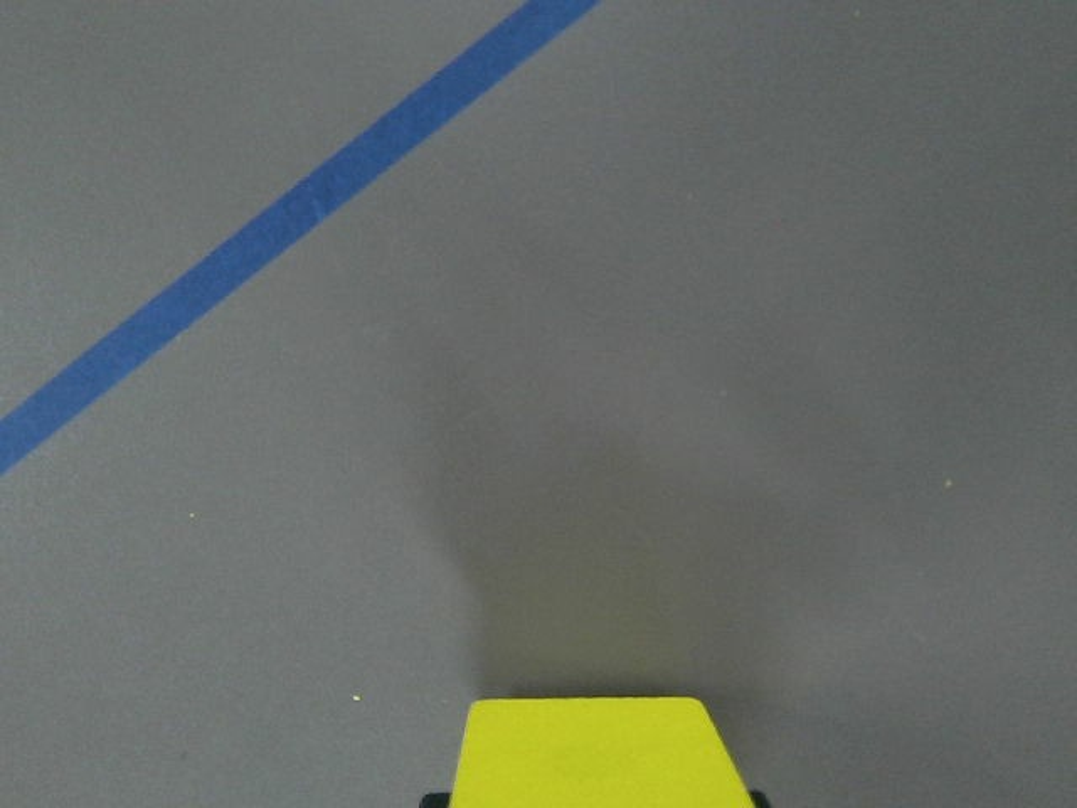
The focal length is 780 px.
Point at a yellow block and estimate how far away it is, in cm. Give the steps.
Position in the image: (535, 753)
Edge pixels: (461, 752), (726, 752)
Apparent size = 726 - 461 = 265 px
Real size: about 4.8 cm
Depth = focal length * real size / apparent size = 780 * 4.8 / 265 = 14.1 cm
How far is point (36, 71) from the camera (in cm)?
17.3
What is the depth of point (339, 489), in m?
0.173
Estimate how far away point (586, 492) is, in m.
0.172
